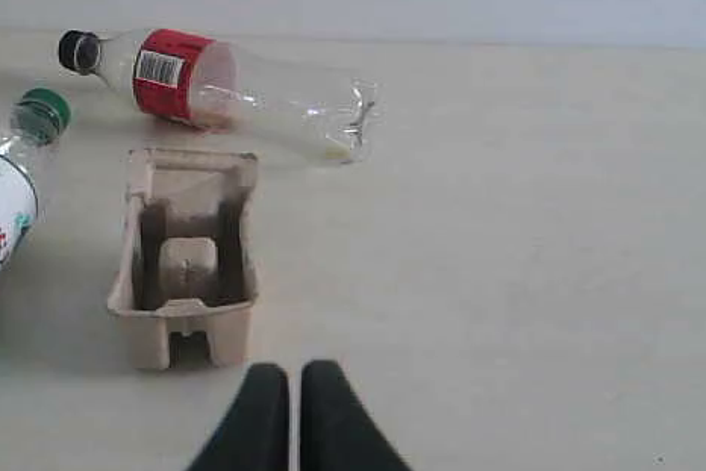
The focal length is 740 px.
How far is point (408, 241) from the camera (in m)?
0.43
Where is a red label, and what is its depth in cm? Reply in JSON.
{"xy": [168, 56], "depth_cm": 50.6}
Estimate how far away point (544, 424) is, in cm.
33.1
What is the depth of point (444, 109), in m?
0.56
